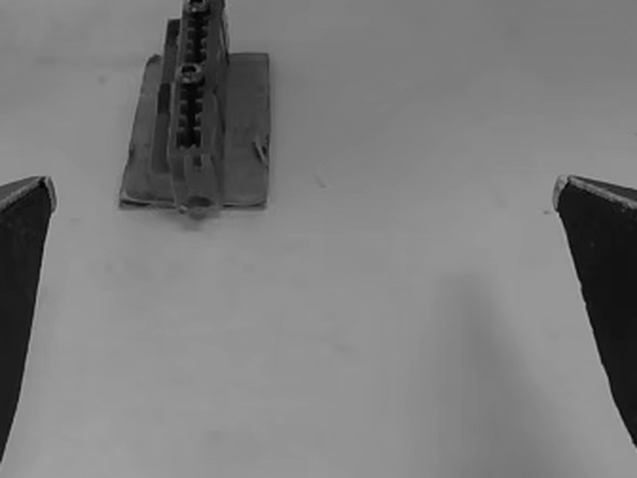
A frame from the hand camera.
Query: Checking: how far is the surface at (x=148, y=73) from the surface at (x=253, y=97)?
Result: about 1 inch
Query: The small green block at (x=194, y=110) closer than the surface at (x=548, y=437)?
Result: no
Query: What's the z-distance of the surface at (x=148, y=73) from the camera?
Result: about 6 inches
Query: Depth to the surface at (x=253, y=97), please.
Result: about 6 inches
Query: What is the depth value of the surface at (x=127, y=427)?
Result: about 4 inches
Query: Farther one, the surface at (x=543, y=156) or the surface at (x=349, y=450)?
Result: the surface at (x=543, y=156)
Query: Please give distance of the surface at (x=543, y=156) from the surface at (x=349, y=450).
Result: about 3 inches
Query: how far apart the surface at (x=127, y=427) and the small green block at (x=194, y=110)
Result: about 2 inches
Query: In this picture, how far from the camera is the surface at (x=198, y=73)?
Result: about 5 inches
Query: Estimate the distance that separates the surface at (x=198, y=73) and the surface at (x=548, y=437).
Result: about 3 inches
